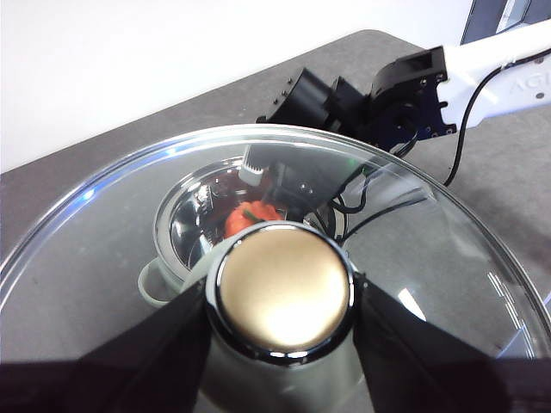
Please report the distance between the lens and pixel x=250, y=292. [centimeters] about 10.4 centimeters
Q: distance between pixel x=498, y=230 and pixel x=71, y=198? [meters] about 0.638 meters
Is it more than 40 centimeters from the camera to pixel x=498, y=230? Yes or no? yes
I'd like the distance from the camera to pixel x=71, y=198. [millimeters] about 180 millimeters
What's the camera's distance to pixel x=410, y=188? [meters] about 0.206 meters
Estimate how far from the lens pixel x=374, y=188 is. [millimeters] about 226 millimeters
